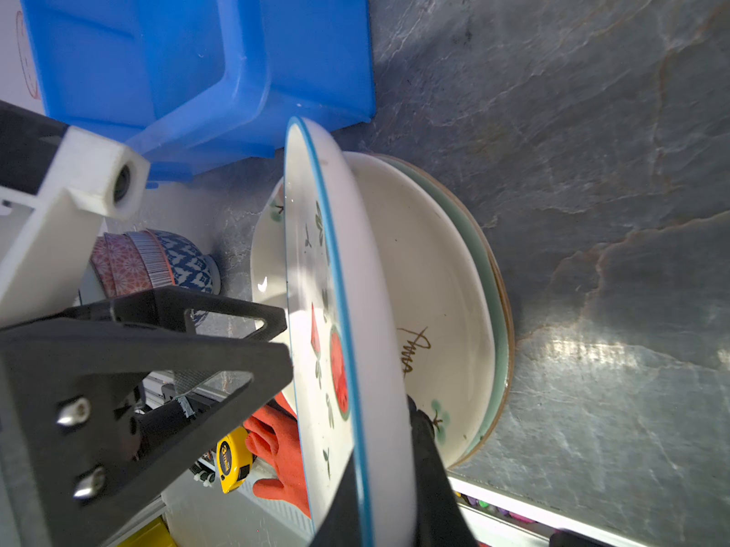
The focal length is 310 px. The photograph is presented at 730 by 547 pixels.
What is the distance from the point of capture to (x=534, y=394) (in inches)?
6.30

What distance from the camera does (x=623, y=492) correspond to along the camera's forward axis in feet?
0.462

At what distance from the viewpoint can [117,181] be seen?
0.149 m

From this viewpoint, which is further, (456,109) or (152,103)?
(152,103)

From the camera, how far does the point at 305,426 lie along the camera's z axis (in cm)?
22.5

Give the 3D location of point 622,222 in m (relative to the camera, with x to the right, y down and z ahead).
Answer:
(0.111, -0.020, 0.122)

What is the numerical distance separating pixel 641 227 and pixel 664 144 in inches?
1.23

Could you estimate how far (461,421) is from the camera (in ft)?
0.507

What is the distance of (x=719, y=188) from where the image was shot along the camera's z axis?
10.1 centimetres

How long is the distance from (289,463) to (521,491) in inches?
8.36

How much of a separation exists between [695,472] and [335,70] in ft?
0.782

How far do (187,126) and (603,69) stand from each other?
0.598 feet

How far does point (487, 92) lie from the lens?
0.484 ft

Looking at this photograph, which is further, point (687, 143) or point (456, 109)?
point (456, 109)

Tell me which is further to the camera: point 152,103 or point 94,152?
point 152,103

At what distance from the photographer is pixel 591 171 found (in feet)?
0.412

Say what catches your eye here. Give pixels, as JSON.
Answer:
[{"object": "floral cream plate", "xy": [433, 284]}, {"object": "mint green plate", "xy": [494, 302]}]

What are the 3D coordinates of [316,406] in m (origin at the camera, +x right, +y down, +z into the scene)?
(-0.030, 0.080, 0.205)
